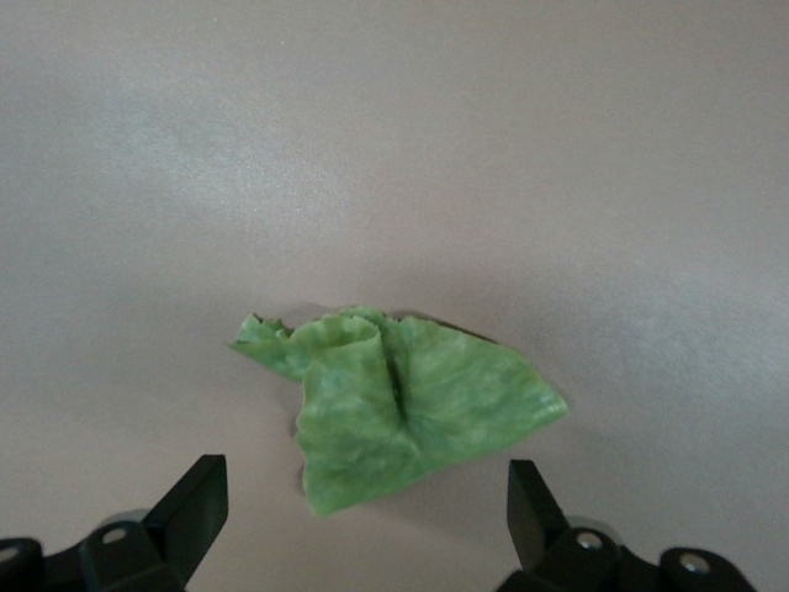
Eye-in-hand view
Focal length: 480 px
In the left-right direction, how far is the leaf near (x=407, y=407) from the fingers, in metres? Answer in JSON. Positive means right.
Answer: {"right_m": 0.014}
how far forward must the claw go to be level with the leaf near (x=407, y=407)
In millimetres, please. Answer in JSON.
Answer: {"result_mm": 45}
